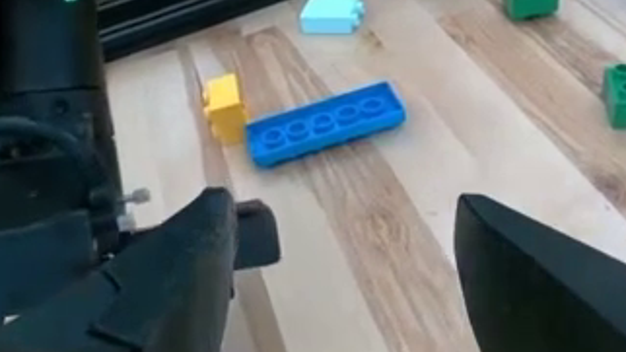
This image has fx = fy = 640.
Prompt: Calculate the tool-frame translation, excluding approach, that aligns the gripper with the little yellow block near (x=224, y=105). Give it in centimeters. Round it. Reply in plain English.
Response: The in-plane displacement from the gripper axis to the little yellow block near (x=224, y=105) amounts to 5 centimeters left and 8 centimeters down.

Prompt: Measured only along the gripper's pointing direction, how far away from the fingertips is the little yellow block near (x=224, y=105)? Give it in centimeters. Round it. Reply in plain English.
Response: The approach-axis offset between the TCP and the little yellow block near (x=224, y=105) is 27 centimeters.

